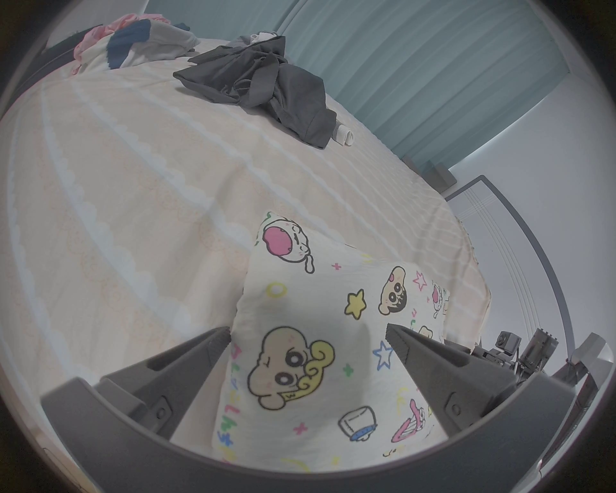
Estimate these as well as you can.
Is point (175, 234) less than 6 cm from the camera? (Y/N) N.
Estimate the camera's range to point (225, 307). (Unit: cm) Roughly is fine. 10 cm.
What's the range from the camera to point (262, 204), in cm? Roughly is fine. 16 cm.
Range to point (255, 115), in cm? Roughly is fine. 23 cm.
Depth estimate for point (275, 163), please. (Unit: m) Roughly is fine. 0.20 m.
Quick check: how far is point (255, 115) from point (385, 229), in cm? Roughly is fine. 31 cm.
